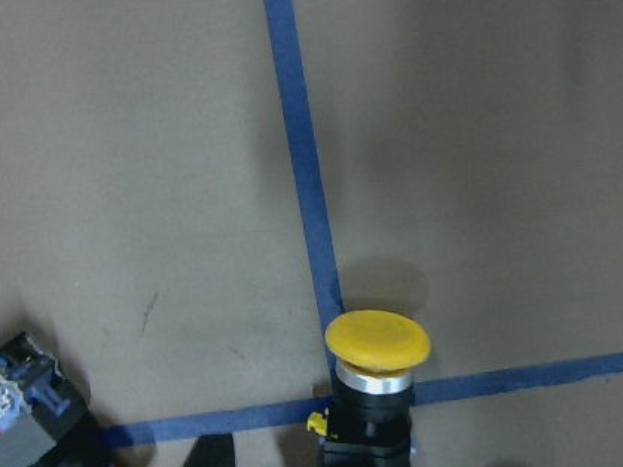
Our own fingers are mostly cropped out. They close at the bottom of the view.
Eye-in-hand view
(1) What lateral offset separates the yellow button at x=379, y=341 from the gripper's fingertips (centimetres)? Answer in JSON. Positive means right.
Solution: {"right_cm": -1.5}
